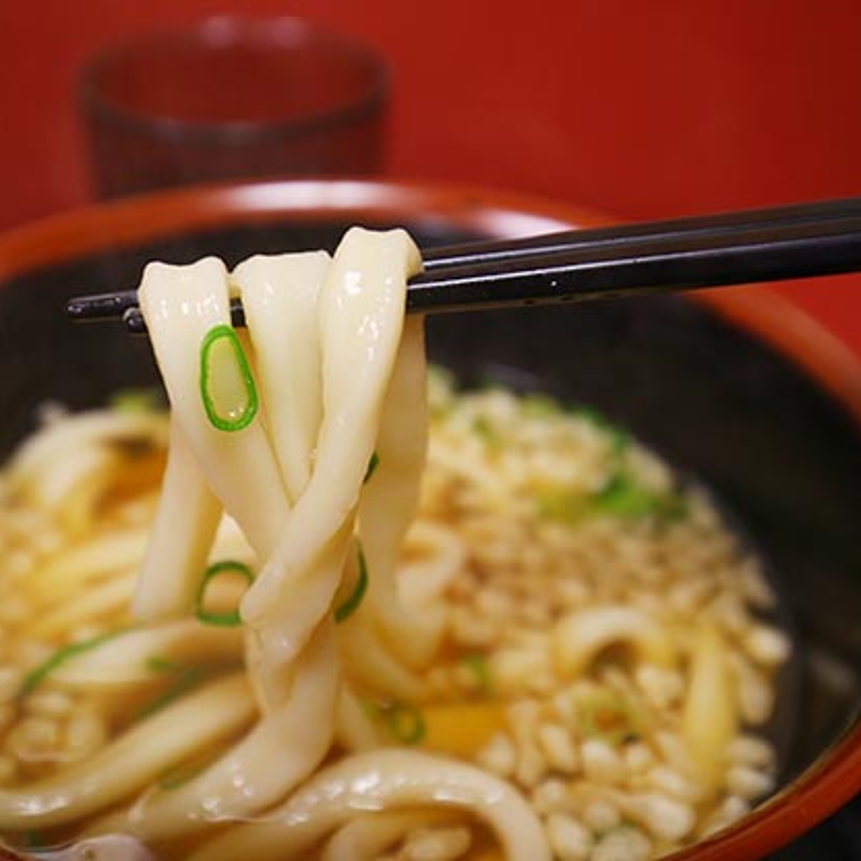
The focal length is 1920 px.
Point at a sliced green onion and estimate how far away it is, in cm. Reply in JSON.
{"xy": [226, 381], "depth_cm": 23.1}
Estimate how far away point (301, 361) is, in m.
0.233
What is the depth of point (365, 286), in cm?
22.7
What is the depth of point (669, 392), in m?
0.326
